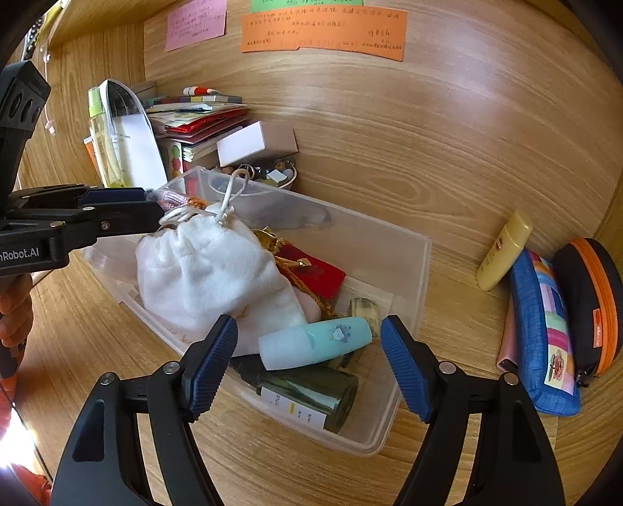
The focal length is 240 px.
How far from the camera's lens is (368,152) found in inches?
10.12

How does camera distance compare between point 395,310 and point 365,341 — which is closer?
point 365,341

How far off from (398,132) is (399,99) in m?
0.038

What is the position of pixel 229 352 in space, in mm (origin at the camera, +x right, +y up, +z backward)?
(-35, -41, -98)

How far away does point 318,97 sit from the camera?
23.7cm

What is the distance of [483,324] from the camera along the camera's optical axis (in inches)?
8.03

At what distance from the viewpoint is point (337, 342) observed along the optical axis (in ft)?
0.453

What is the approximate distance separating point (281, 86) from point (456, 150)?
22.0cm

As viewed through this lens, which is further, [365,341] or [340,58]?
[340,58]

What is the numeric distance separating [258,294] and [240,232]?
0.034 meters

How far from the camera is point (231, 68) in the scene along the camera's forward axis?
24.5 cm

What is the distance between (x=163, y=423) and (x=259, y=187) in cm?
20.6

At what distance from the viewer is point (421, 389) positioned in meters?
0.065

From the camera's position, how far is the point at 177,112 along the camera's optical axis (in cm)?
22.3

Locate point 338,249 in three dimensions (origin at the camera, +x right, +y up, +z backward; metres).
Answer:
(0.029, 0.010, -0.225)

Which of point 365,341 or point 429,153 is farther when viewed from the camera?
point 429,153

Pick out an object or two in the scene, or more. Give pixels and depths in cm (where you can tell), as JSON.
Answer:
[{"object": "small yellow tube", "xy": [504, 251], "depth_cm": 19.5}, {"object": "blue pencil case", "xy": [544, 334]}, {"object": "white drawstring pouch", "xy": [206, 272], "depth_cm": 10.8}, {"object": "orange-trimmed case", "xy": [592, 307]}, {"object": "mint-green tube", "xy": [315, 343], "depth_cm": 13.4}, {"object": "red pouch", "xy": [315, 270], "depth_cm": 21.4}]

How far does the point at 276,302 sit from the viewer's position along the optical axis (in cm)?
13.7
